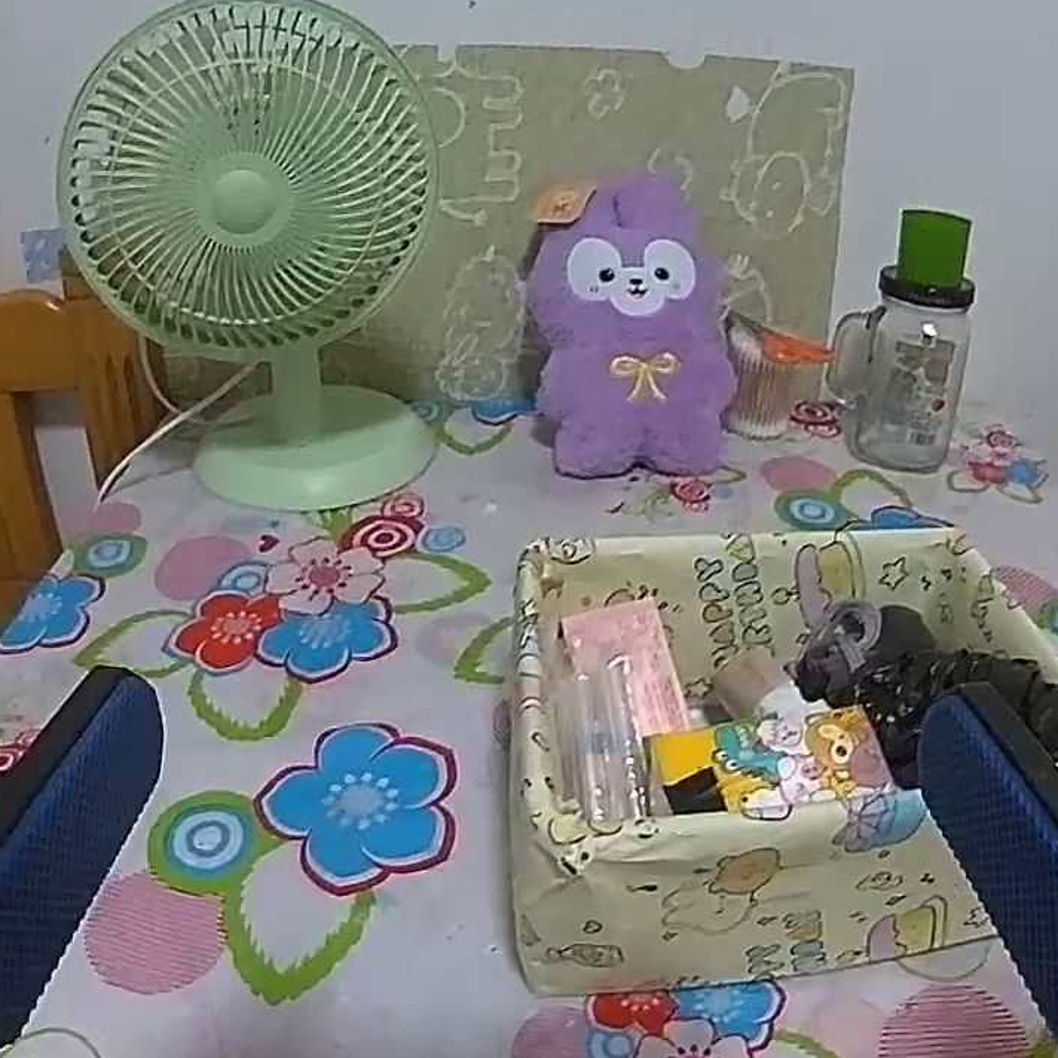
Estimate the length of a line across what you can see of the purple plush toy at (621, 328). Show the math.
Actual span ≈ 12.5 cm
Edges: (544, 337), (718, 317)
Apparent span = sqrt((718 - 544)^2 + (337 - 317)^2) = 175 px
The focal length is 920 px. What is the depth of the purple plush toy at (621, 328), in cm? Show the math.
Distance = focal length * actual span / apparent span = 920 * 12.5 / 175 = 65.7 cm
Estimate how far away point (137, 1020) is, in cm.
24.7
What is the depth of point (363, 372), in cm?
75.2
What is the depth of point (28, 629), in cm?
44.7
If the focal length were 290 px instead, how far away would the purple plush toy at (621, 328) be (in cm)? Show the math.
Distance = focal length * actual span / apparent span = 290 * 12.5 / 175 = 20.7 cm
